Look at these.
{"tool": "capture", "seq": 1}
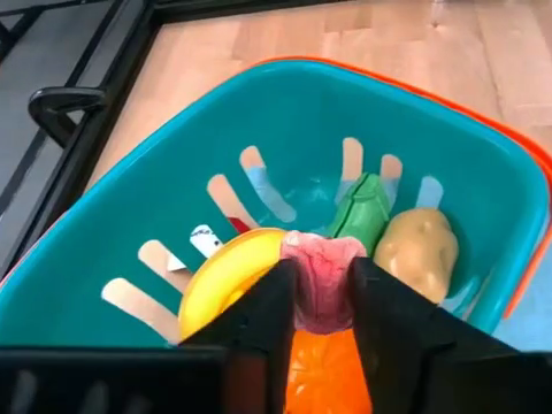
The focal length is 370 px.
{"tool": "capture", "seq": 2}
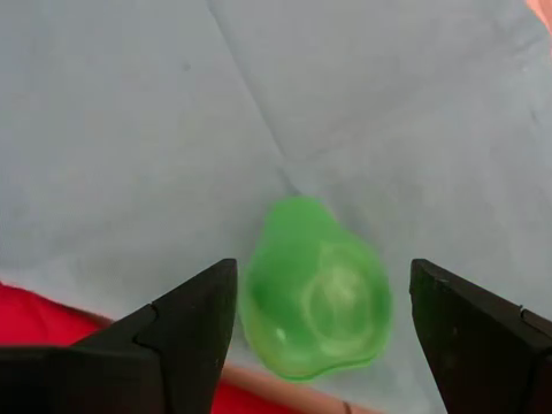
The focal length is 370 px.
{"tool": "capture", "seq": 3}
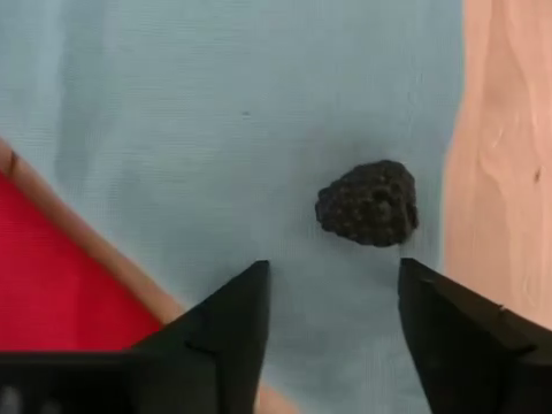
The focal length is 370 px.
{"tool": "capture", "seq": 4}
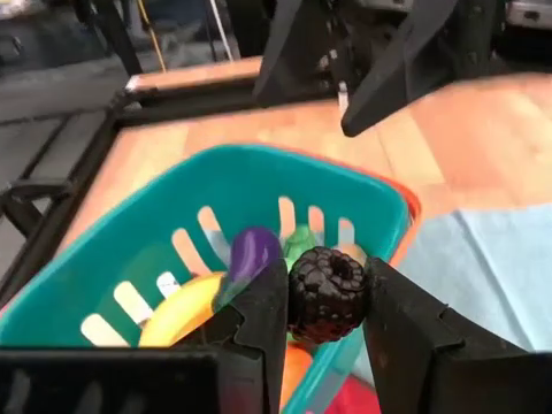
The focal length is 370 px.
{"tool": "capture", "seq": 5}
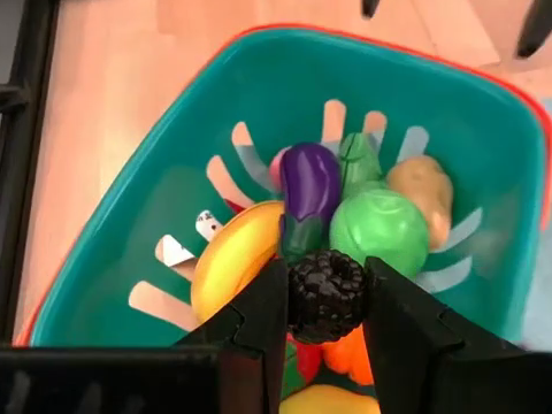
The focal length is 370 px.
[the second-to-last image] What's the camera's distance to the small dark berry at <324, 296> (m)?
0.089
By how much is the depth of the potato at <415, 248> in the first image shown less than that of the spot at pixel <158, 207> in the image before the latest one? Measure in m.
0.065
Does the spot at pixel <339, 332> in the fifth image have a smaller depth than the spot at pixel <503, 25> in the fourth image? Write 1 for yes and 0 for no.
1
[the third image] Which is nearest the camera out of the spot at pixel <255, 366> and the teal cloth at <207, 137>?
spot at pixel <255, 366>
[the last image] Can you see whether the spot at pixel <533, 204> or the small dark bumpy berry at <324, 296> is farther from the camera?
spot at pixel <533, 204>
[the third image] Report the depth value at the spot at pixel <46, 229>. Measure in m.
0.101
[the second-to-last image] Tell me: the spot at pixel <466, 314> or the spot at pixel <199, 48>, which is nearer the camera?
spot at pixel <466, 314>
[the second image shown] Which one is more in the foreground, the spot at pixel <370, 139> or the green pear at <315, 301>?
green pear at <315, 301>
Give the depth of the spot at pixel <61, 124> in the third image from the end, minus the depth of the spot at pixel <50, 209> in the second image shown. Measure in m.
-0.044
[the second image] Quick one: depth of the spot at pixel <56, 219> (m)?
0.144
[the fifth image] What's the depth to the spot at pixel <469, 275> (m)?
0.166
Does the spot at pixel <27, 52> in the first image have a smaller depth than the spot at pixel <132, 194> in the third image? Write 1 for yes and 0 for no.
0
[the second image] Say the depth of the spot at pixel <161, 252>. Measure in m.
0.142
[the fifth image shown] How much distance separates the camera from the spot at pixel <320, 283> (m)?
0.092
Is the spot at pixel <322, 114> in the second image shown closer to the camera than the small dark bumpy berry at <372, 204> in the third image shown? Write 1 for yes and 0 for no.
0
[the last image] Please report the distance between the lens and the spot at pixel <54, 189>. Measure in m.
0.288
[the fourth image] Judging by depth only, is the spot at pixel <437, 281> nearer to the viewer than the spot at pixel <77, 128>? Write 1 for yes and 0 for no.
1
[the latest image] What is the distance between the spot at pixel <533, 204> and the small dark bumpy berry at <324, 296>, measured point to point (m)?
0.100
